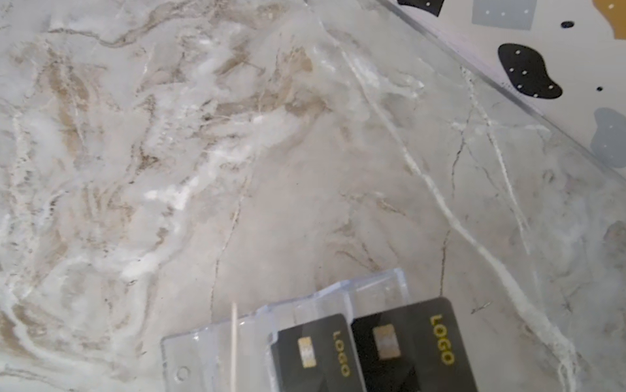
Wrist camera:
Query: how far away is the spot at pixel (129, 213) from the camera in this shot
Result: About 24.7 centimeters.
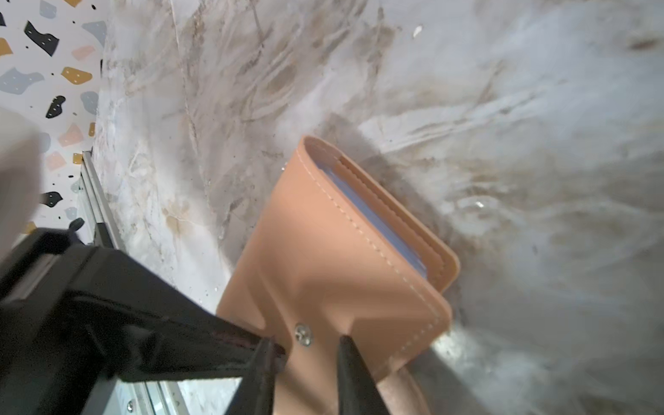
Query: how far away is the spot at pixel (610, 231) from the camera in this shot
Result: About 7.4 centimeters.
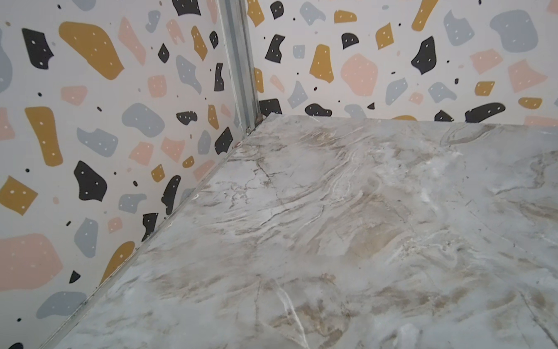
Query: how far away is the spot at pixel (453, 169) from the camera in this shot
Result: About 32.4 centimeters.
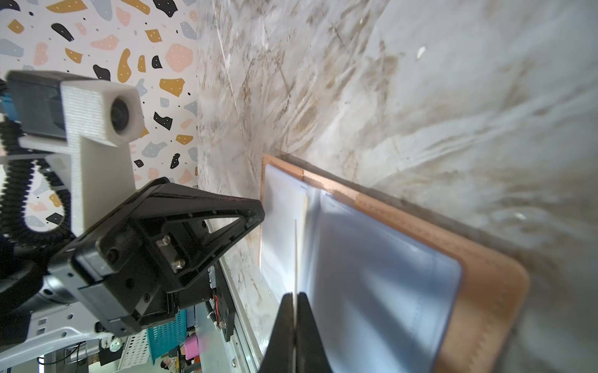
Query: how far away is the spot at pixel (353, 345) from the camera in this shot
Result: About 10.2 centimeters.
